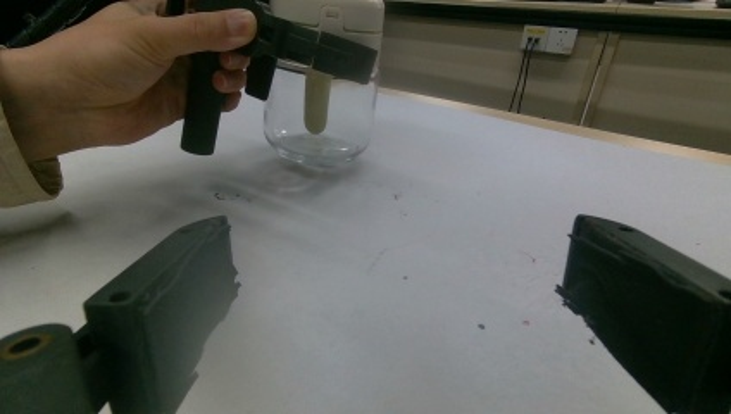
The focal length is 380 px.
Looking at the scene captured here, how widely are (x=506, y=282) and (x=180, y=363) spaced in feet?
0.565

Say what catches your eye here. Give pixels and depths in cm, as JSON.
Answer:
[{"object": "jar", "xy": [319, 121], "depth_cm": 26.1}, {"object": "tabletop", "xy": [449, 233], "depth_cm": 23.9}]

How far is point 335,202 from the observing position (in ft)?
0.882

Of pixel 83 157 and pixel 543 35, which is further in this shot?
pixel 543 35

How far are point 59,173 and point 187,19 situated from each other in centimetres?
13.4

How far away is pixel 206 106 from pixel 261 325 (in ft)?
0.512

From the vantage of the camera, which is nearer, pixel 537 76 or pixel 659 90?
pixel 659 90

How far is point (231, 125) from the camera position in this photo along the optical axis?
0.405 m

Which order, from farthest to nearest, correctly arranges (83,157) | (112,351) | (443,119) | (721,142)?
(721,142), (443,119), (83,157), (112,351)

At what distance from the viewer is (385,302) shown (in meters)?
0.188

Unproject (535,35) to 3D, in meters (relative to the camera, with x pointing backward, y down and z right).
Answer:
(-1.318, -0.606, 0.603)

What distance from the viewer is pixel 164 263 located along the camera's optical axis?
0.232 feet

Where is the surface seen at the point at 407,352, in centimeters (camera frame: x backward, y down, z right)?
(-16.3, 6.4, 1.9)

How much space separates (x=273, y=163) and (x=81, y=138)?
0.138 m

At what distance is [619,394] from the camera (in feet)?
0.482

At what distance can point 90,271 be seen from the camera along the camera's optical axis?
204mm

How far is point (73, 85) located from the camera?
19.3 centimetres

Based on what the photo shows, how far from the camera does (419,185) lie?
29.3 cm
